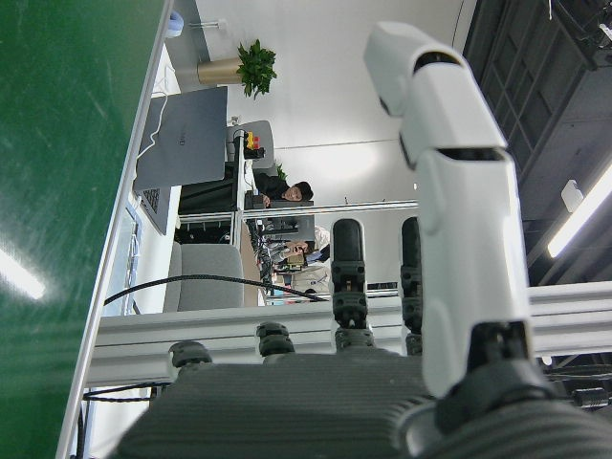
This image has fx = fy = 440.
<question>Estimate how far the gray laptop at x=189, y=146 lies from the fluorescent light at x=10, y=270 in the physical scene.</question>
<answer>~91.8 cm</answer>
